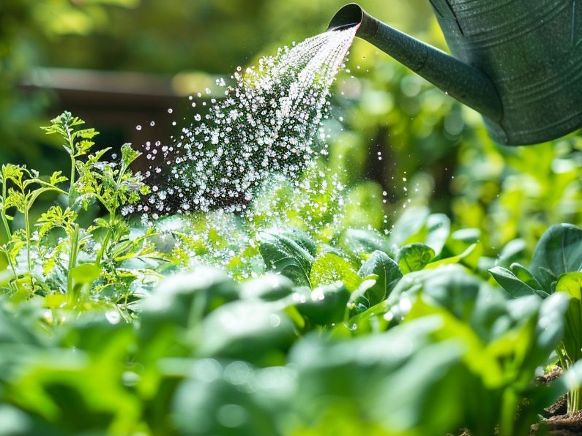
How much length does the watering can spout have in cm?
18.0cm.
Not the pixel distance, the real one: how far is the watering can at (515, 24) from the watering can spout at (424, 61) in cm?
9.6cm.
